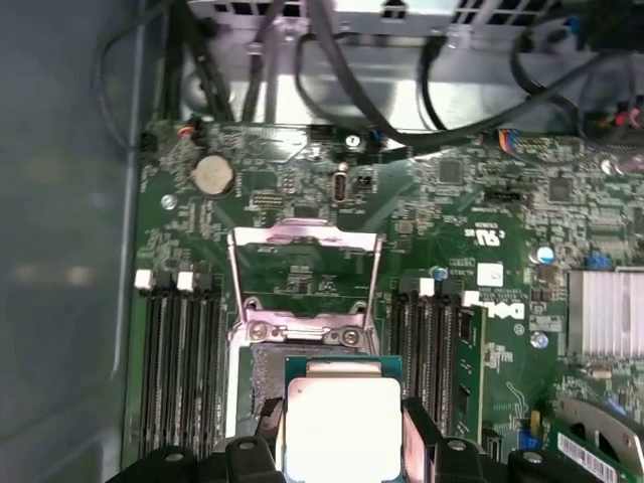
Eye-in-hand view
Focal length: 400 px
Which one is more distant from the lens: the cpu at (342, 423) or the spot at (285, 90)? the spot at (285, 90)
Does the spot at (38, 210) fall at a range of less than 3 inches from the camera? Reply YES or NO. NO
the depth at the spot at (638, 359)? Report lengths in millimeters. The spot at (638, 359) sits about 203 millimeters away.
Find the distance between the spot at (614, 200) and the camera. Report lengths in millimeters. That's 208 millimeters.
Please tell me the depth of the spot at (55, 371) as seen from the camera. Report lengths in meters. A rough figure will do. Its depth is about 0.15 meters.
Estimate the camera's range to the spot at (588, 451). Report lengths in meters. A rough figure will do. It's about 0.16 meters away.
